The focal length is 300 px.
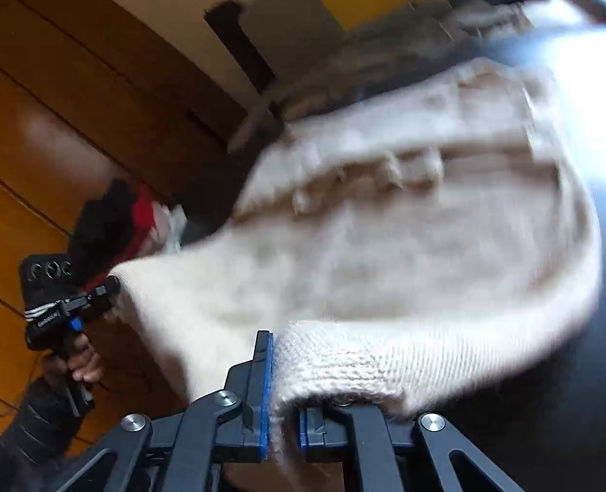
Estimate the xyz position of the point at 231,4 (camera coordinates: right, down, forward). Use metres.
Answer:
(-0.266, -1.009, 0.900)

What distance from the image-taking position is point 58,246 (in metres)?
0.80

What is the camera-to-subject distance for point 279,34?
2.938 feet

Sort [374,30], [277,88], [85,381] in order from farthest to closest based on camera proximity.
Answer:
[277,88]
[374,30]
[85,381]

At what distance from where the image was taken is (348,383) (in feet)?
0.23

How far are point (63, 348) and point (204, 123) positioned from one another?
1235mm

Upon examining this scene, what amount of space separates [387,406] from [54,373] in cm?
43.6

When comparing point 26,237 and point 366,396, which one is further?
point 26,237

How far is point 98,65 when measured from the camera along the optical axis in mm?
890

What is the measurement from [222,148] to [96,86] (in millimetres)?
680

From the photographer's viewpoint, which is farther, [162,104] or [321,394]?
[162,104]

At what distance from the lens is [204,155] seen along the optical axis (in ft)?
4.12

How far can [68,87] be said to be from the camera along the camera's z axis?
80.3 cm

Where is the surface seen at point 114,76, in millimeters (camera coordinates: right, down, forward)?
(-806, -760, 949)

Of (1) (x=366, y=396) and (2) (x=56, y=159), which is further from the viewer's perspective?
(2) (x=56, y=159)

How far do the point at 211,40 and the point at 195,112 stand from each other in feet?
1.26

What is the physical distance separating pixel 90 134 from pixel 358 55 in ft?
3.34

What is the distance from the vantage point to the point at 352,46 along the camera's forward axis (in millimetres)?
736

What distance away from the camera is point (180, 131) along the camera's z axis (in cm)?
118.7

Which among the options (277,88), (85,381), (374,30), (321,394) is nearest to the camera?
(321,394)

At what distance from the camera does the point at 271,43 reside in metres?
0.94

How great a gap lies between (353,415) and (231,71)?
1.55 m

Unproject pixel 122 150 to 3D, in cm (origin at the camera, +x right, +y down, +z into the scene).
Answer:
(-72.1, -39.7, 100.0)
